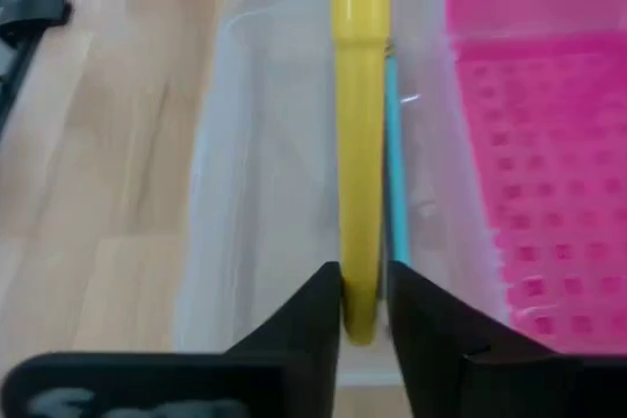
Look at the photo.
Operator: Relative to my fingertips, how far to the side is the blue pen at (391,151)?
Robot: 1.0 inches to the right
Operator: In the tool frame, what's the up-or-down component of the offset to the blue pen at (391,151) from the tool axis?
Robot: 0.6 inches up
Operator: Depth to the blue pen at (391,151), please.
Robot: 8.1 inches
